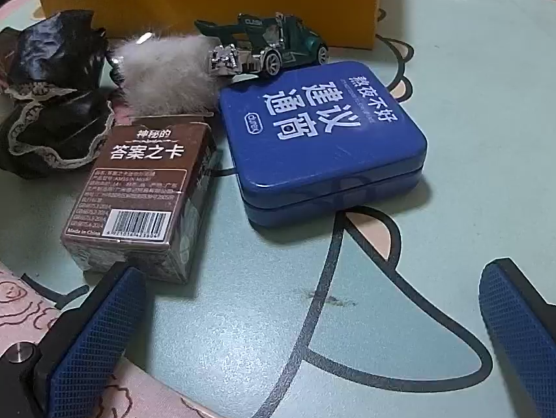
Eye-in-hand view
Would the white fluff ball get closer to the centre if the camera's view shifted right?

no

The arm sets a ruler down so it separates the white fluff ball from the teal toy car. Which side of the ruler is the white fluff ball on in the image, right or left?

left

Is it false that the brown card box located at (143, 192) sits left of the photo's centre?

no

